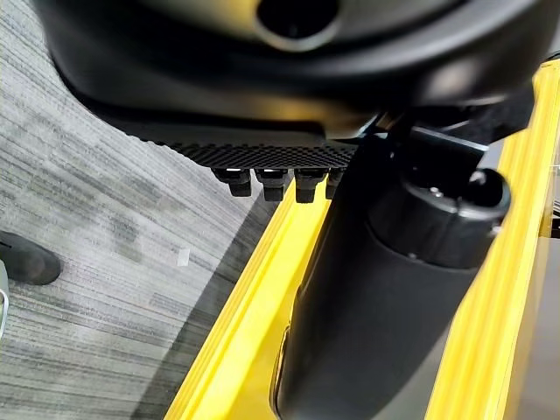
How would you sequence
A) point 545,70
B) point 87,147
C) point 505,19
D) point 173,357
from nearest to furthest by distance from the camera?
point 505,19 → point 545,70 → point 87,147 → point 173,357

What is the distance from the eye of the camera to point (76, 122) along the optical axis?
0.47 meters

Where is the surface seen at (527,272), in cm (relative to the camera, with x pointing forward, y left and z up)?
(28.6, -25.7, -6.0)

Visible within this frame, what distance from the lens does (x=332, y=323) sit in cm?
8.1

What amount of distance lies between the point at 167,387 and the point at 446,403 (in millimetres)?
596

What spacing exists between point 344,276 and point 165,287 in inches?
24.26

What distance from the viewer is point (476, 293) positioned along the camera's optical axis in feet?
0.99

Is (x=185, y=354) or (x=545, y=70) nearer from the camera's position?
(x=545, y=70)

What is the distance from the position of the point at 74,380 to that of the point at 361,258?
0.67 meters

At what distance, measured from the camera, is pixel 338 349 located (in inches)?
3.31

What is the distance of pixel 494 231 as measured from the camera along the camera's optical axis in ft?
0.20

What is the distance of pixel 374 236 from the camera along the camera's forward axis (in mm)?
66

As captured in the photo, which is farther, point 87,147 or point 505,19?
point 87,147

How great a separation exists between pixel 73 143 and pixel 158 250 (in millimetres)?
254

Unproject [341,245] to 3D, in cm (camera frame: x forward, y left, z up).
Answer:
(7.3, -1.4, -0.7)

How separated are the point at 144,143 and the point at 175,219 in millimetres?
171

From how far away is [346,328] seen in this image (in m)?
0.08

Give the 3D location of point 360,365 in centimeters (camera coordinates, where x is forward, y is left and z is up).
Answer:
(8.6, -2.2, -4.8)

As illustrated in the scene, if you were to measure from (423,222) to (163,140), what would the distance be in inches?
2.62

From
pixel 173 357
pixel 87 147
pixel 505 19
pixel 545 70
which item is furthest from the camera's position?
pixel 173 357

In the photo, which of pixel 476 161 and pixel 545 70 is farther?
pixel 545 70

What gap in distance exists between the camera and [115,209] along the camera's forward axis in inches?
20.47

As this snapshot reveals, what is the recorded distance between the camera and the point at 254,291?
0.51 m
